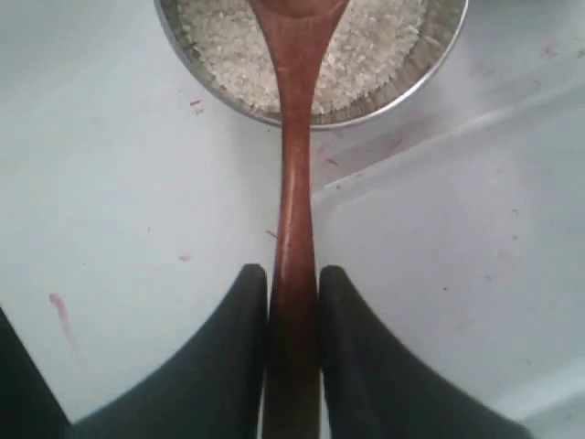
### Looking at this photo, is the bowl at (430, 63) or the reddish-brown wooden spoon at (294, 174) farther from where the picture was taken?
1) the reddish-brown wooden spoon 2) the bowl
2

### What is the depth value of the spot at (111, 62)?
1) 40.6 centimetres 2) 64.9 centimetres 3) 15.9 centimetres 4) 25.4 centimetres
4

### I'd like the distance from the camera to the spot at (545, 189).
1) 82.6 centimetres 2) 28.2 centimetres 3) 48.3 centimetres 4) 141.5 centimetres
2

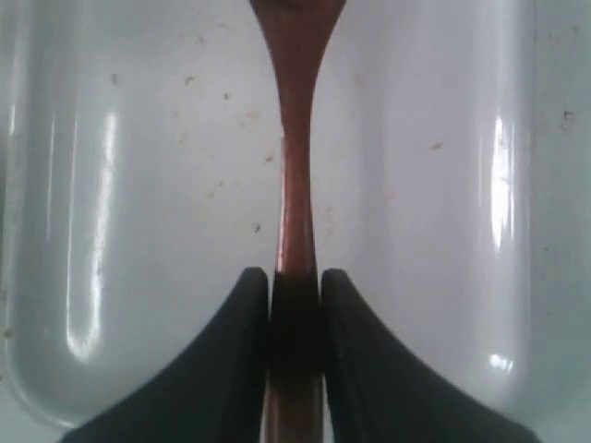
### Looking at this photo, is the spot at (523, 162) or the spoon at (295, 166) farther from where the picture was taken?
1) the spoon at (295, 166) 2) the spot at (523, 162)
2

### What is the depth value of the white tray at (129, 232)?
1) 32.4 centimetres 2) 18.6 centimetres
2

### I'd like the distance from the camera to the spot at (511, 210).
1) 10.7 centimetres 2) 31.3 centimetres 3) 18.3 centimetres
3

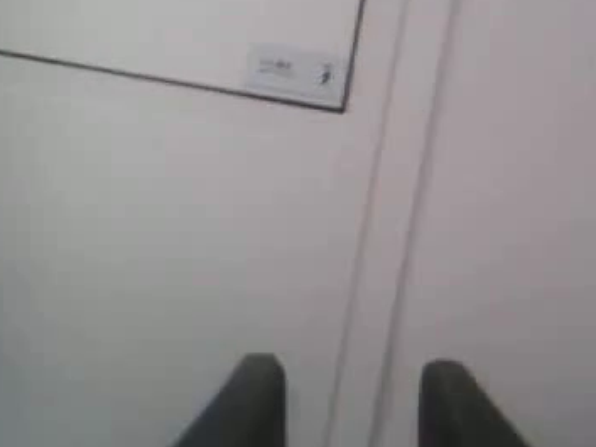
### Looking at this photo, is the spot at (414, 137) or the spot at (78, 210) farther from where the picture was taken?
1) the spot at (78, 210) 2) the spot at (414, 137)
1

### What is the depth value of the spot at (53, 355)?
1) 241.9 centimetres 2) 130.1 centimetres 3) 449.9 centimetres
2

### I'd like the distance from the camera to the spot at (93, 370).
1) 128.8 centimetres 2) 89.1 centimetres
1

